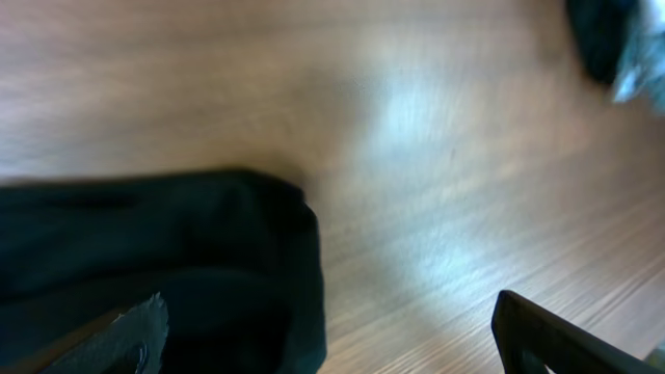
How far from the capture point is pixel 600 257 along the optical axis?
0.45m

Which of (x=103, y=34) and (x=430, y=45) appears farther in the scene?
(x=430, y=45)

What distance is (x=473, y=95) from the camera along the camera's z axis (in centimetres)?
30.3

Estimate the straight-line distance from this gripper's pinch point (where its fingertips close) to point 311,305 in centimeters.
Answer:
16.1

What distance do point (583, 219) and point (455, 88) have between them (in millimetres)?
272

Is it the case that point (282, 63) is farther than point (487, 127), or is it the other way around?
point (487, 127)

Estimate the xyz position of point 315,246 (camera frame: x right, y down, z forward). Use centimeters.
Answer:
(-1.3, 4.3, 24.5)

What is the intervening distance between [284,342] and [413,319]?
0.13 meters

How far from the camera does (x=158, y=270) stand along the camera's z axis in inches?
7.94

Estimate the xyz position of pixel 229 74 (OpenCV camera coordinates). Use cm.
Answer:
(-6.4, -7.0, 20.7)

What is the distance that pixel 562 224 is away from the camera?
397 millimetres

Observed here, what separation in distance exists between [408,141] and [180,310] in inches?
8.10

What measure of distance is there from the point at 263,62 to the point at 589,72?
1.234 feet

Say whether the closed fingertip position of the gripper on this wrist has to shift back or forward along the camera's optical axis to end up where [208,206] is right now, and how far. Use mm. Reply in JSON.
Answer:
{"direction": "forward", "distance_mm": 115}

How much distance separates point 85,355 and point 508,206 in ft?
1.19

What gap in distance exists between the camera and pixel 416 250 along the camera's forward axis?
29.5 centimetres

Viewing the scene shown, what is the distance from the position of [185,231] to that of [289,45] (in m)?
0.14

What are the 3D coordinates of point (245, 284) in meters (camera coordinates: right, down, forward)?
(-0.058, 0.064, 0.224)

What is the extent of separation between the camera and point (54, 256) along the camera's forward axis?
178mm

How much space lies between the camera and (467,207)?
318mm

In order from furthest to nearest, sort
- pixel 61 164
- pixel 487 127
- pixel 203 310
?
pixel 487 127
pixel 203 310
pixel 61 164

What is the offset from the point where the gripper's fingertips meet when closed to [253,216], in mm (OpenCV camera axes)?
(-52, -15, 128)

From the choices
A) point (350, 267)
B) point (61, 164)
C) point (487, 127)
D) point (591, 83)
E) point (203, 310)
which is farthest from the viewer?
point (591, 83)

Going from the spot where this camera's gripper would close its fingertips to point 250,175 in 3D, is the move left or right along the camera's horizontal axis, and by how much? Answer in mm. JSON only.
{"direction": "left", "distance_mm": 53}

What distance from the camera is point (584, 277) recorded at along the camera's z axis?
437 mm

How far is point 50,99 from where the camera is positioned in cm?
17.0

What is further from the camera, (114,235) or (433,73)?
(433,73)
